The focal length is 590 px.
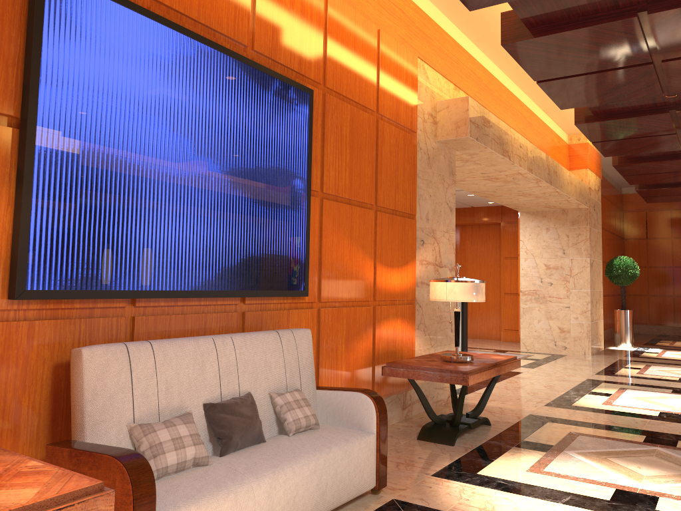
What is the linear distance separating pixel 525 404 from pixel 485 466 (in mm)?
2360

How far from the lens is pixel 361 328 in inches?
186

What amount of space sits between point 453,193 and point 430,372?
2.62 metres

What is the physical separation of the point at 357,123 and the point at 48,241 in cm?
280

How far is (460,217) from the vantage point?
13.9 meters

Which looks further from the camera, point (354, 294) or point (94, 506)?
point (354, 294)

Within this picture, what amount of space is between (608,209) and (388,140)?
11.5m

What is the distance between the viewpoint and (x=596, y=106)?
275 inches

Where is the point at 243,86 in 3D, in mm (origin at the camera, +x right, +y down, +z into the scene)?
(-586, -882, 3567)

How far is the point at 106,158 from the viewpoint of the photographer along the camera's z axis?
2.76m

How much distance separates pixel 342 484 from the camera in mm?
3064

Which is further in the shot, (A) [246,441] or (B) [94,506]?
(A) [246,441]

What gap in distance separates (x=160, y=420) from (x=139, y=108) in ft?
4.91

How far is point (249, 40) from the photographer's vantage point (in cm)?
374

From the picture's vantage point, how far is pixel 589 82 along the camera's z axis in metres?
5.89

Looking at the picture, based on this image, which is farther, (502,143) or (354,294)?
(502,143)

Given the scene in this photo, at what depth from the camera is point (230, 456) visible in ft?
9.11

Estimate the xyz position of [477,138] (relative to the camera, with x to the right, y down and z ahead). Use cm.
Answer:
(143, -98, 618)

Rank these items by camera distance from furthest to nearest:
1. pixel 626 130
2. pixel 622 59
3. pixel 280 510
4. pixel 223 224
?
pixel 626 130 > pixel 622 59 > pixel 223 224 > pixel 280 510

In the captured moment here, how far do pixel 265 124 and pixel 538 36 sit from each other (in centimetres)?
257

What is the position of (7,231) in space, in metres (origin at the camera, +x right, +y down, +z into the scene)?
(-1.37, 0.00, 2.42)

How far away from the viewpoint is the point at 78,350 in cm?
245

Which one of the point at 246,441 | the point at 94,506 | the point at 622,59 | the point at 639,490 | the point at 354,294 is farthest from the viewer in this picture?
the point at 622,59
